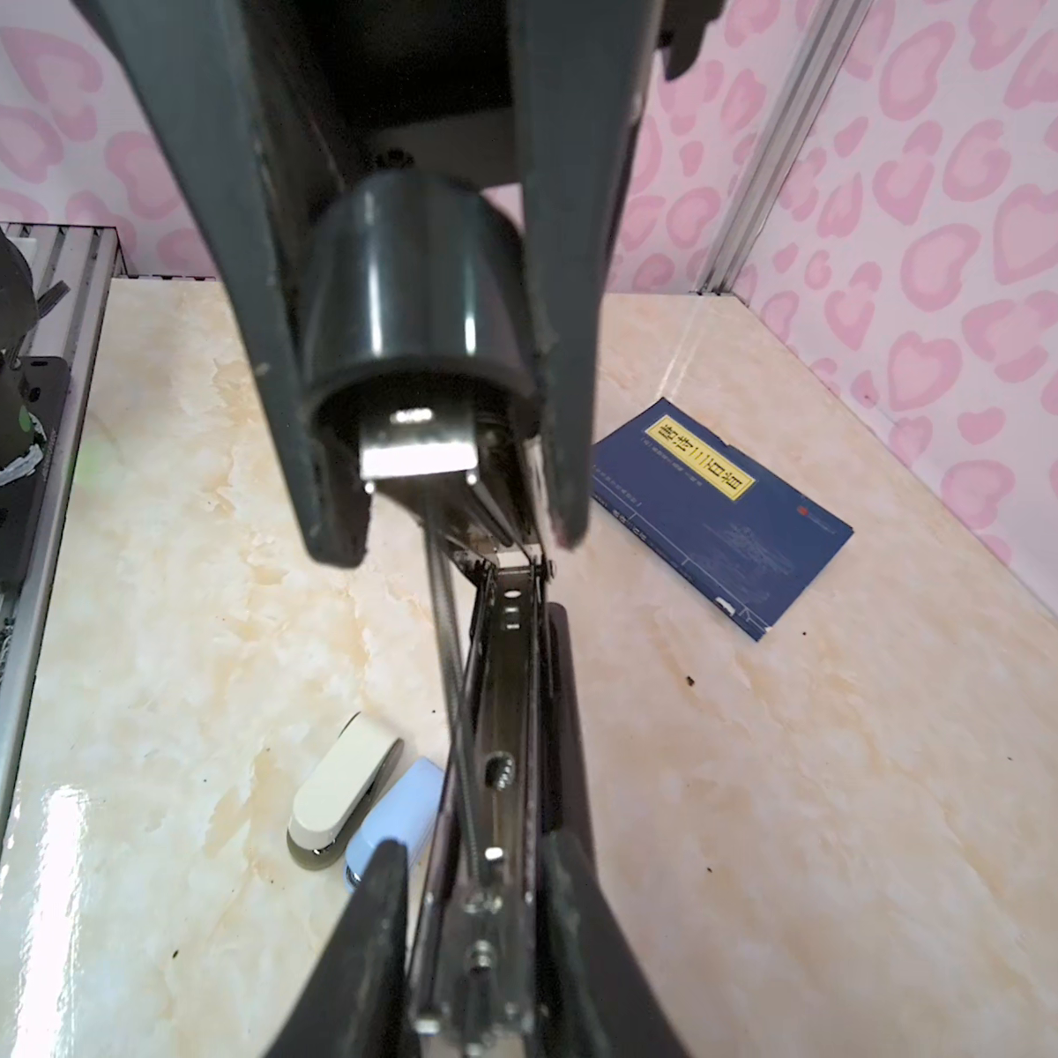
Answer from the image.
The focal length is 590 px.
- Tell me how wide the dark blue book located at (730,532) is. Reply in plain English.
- It's about 18.2 cm across.
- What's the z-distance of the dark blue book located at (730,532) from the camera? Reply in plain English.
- About 44.8 cm from the camera.
